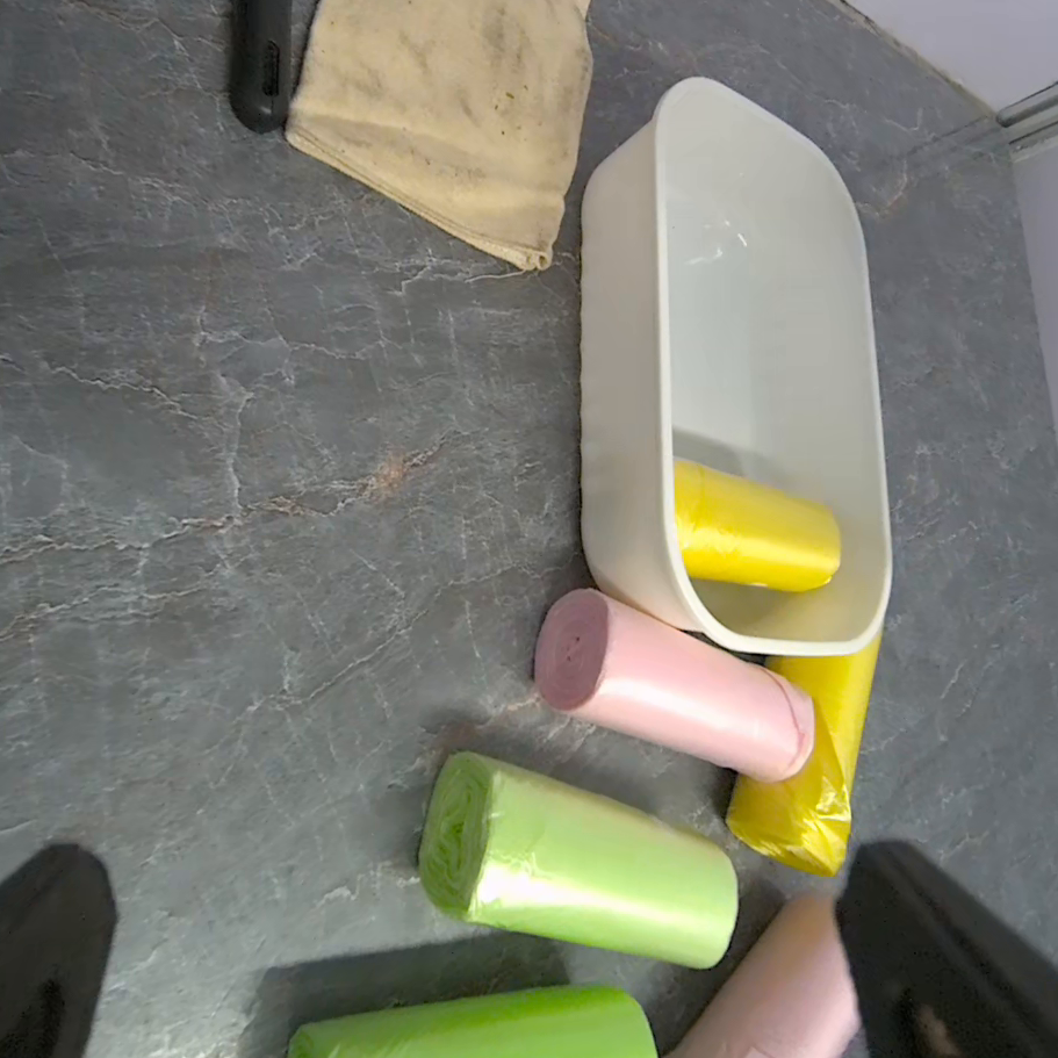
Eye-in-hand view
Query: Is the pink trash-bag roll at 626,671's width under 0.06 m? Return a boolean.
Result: True
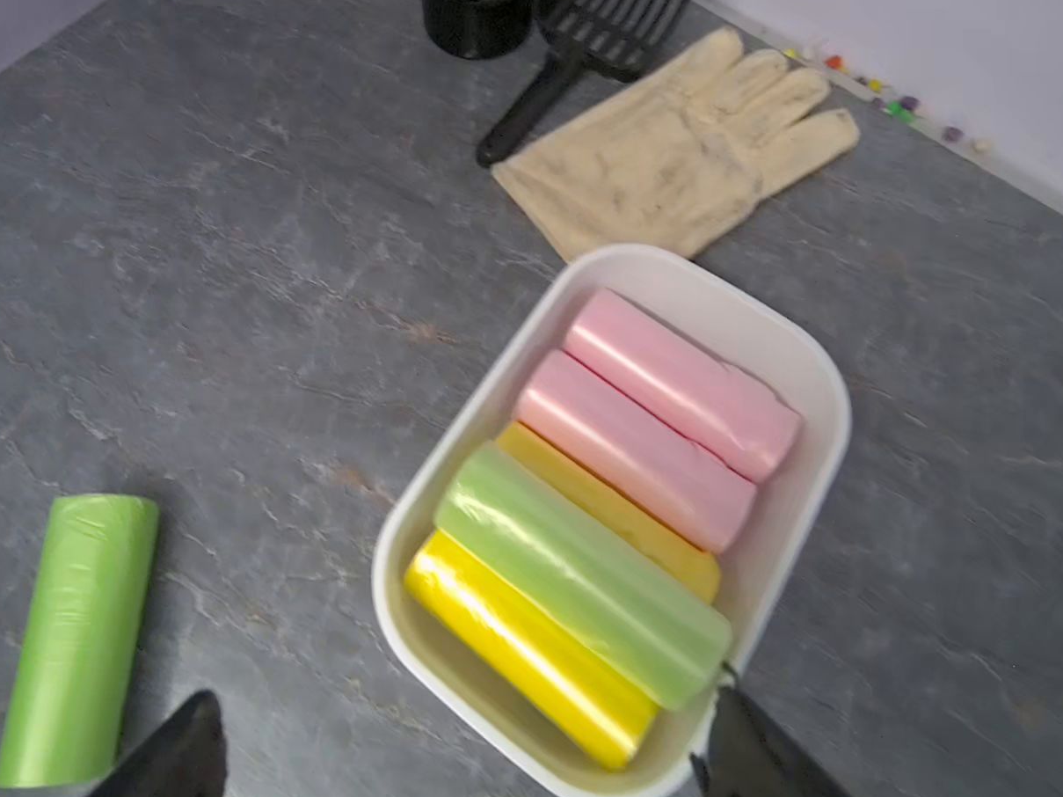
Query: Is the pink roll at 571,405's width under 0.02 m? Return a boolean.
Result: False
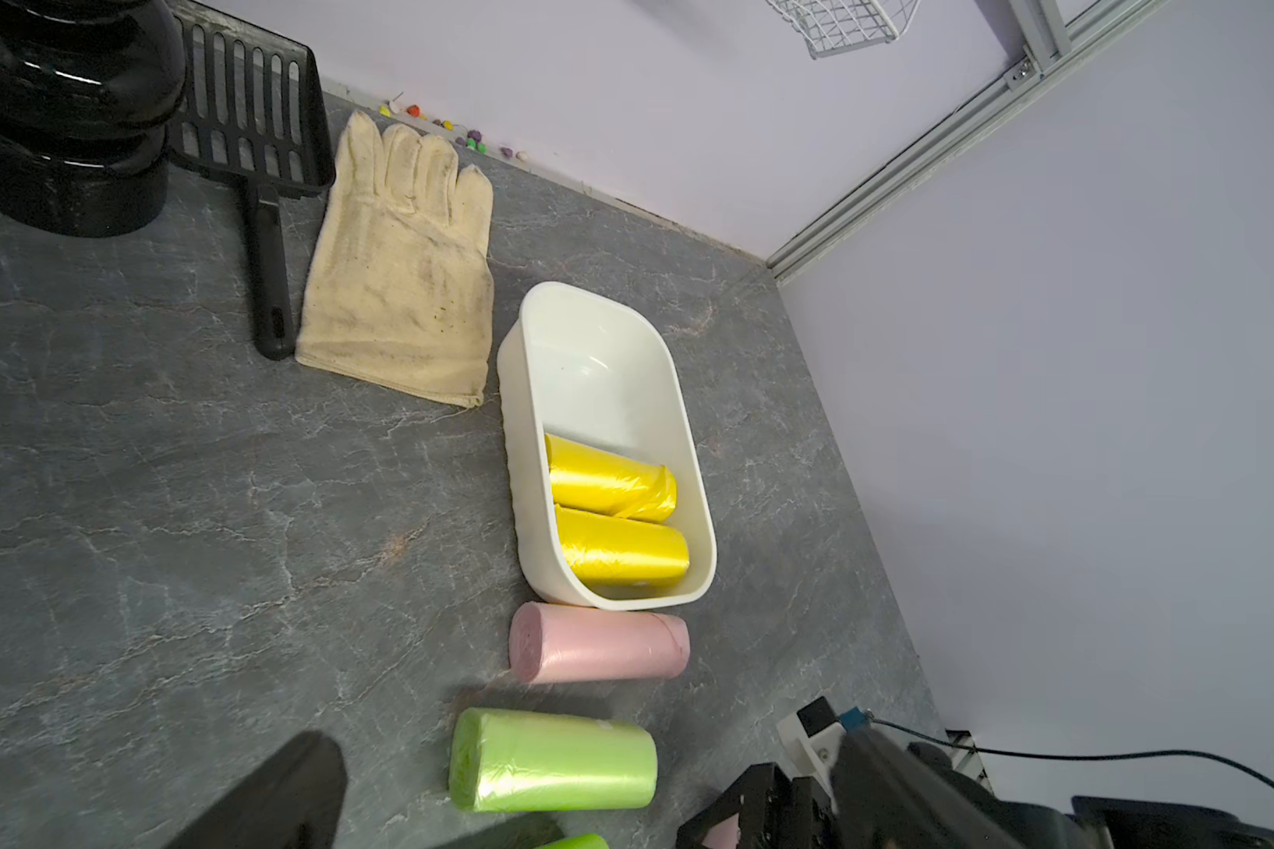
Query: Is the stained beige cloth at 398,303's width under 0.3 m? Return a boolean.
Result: True
